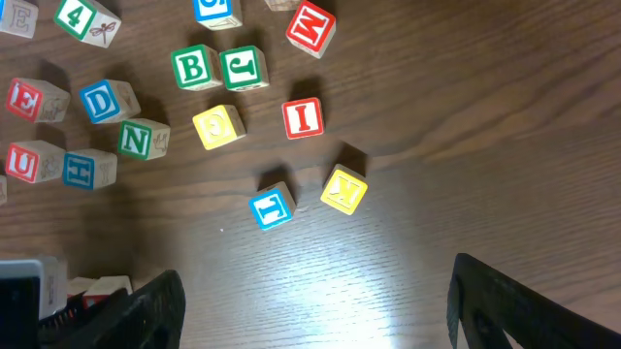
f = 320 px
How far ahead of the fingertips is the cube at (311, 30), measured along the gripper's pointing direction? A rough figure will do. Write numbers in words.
twenty centimetres
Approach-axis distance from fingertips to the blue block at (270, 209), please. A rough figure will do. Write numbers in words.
sixteen centimetres
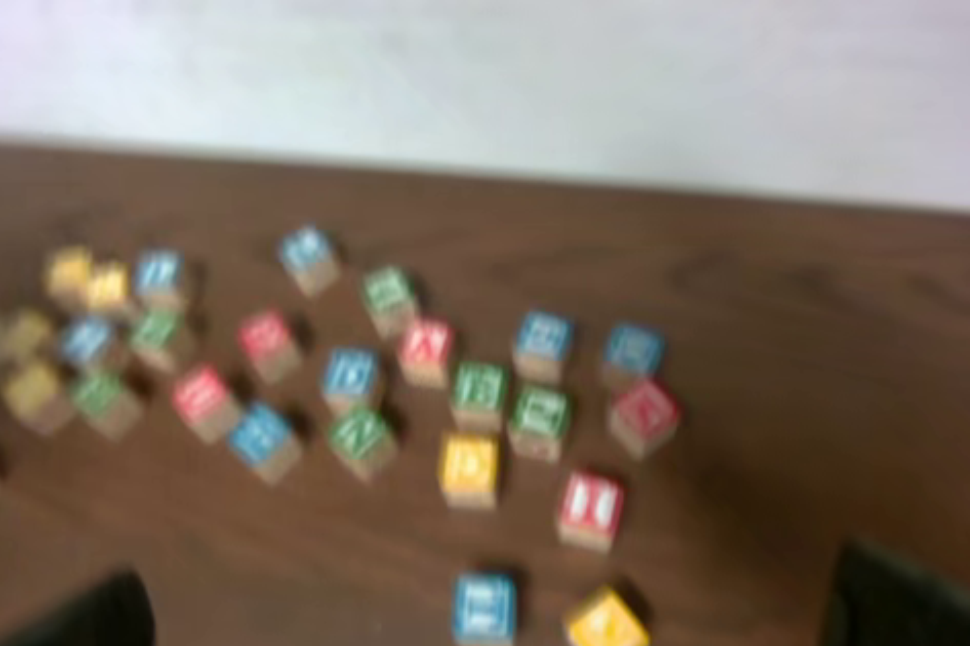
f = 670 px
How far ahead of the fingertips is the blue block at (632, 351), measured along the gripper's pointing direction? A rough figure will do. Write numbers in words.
thirty-two centimetres
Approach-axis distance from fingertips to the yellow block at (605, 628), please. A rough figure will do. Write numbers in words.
eighteen centimetres
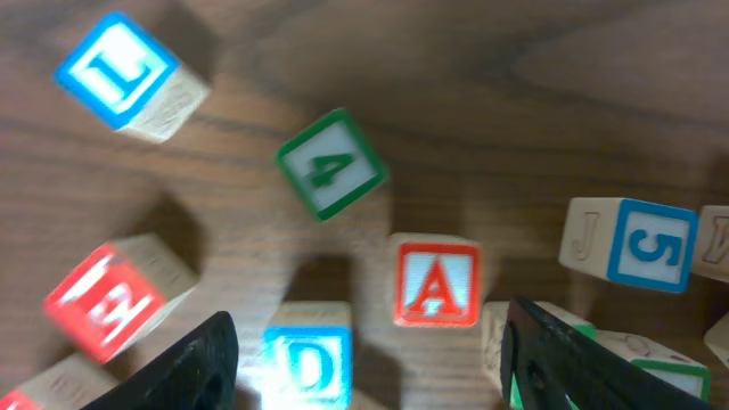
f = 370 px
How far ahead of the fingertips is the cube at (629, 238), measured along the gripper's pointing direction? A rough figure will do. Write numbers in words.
four centimetres
